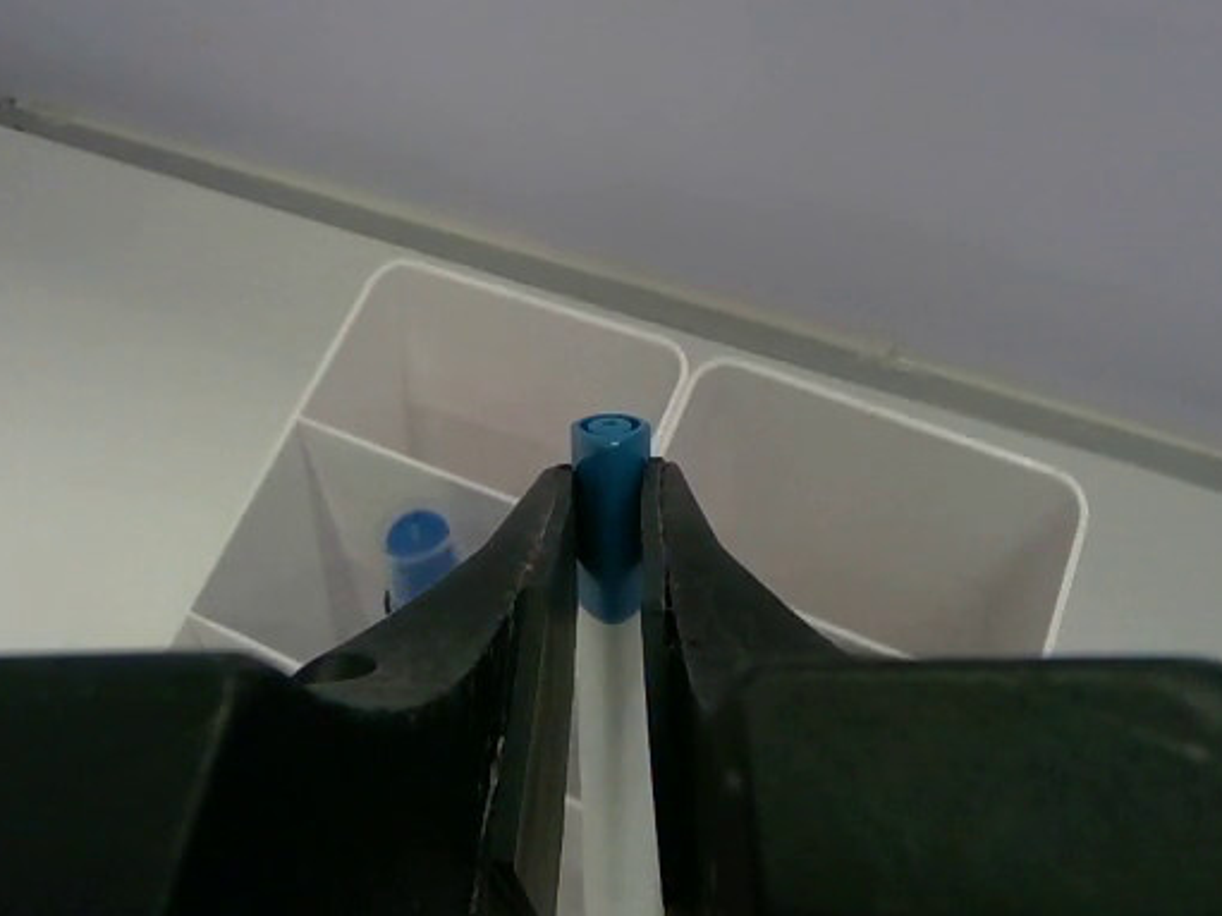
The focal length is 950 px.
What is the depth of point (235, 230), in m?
0.51
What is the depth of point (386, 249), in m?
0.50
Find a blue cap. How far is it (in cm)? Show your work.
Pixel: (611, 496)
Edge pixels: (612, 414), (612, 623)
Apparent size = 623 - 414 = 209 px
Real size ≈ 3.4 cm
Distance from the camera = focal length * real size / apparent size = 950 * 3.4 / 209 = 15.5 cm
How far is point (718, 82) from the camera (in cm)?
41.7
